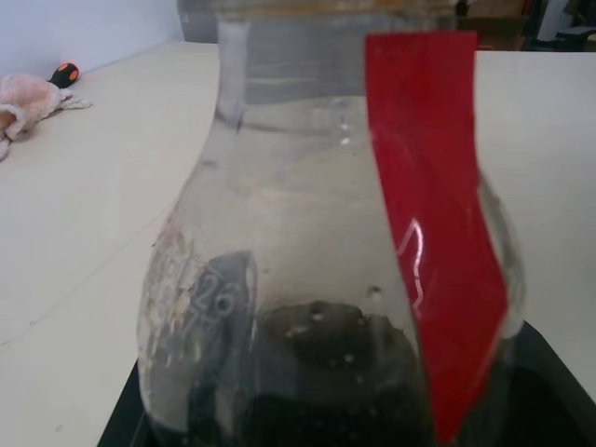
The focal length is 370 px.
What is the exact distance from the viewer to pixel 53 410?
16.7 centimetres

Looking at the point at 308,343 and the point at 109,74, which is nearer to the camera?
the point at 308,343

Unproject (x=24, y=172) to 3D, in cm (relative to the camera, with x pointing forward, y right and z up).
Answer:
(36.6, -28.0, 5.4)

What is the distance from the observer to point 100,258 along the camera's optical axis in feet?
0.82

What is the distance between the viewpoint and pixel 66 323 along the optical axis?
207mm

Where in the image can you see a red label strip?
(438,233)

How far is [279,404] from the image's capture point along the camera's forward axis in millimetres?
61

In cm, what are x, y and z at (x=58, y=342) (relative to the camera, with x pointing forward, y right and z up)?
(19.7, -13.2, -6.3)

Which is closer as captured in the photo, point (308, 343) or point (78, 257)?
point (308, 343)

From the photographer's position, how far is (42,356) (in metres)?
0.19

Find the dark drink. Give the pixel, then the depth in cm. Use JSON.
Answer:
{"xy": [317, 372], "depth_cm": 6.5}

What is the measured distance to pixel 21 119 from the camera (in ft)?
1.39

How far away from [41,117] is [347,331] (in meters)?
0.56

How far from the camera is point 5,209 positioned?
0.31 meters

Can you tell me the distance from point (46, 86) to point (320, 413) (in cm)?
63.7

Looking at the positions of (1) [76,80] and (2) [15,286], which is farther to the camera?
(1) [76,80]

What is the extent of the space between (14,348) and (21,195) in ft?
0.63

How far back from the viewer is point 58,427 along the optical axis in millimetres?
161

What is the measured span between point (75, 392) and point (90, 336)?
1.28 inches
